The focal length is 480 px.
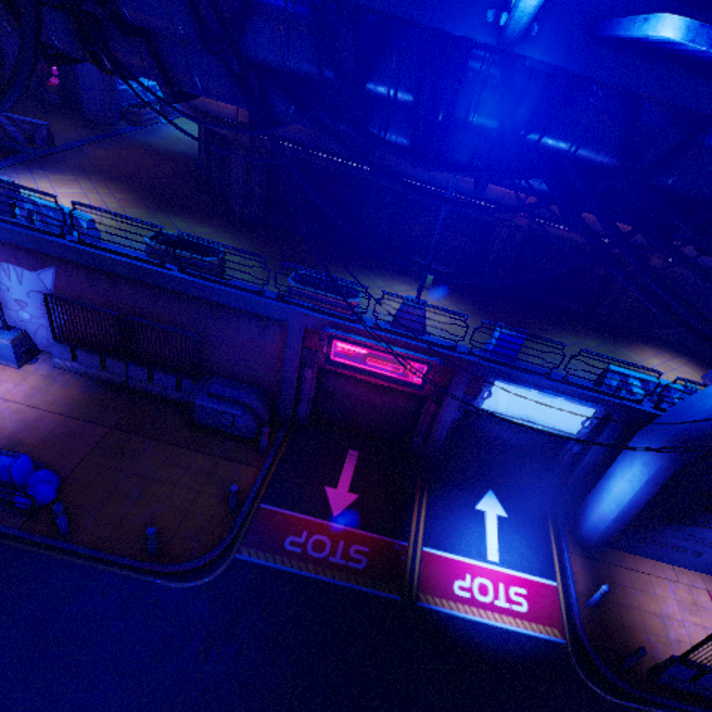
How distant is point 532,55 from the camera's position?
15.0ft

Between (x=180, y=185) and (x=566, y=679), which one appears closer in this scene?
(x=566, y=679)

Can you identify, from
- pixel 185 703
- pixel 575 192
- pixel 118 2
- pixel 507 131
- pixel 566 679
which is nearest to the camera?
pixel 507 131

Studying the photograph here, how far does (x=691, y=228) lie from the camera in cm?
664

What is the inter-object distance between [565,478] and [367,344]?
880 centimetres

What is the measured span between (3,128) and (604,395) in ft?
82.3

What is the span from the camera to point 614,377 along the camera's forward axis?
14449mm

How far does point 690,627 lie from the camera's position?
13058mm

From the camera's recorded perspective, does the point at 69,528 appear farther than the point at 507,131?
Yes

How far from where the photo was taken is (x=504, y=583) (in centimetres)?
1353

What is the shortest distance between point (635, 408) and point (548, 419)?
2.55 m

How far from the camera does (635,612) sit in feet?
43.2

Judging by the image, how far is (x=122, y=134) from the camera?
25.1m

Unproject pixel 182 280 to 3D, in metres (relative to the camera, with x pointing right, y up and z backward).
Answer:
(-5.03, 2.14, -14.79)

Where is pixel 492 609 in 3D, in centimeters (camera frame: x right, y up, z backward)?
(391, -727, -1278)

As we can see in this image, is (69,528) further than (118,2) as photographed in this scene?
Yes

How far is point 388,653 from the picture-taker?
11.4 metres

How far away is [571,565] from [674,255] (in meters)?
11.1

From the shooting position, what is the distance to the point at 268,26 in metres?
5.90

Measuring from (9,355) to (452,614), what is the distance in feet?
53.2

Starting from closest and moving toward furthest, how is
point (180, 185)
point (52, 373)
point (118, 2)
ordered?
point (118, 2) < point (52, 373) < point (180, 185)

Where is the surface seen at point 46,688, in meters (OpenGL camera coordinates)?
(-6.31, -6.89, -9.93)

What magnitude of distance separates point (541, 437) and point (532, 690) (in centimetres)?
783
